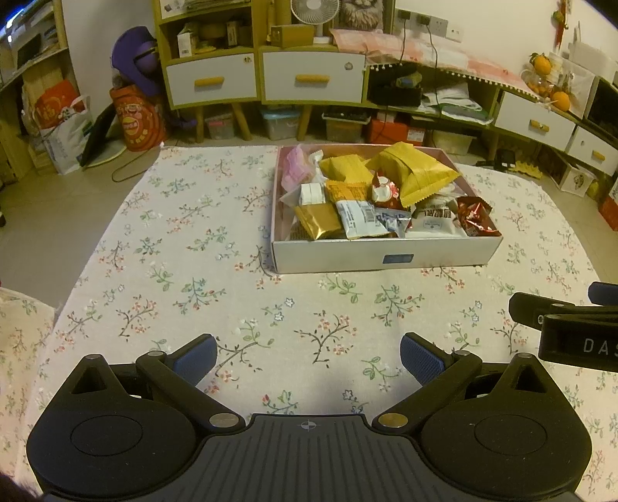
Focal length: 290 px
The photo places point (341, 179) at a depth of 13.3 inches.
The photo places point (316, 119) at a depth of 42.8 inches.
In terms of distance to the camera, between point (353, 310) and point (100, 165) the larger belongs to point (100, 165).
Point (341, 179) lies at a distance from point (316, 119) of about 35.6 inches.
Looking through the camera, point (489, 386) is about 3.1 inches away.
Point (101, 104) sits 42.6 inches from the camera.
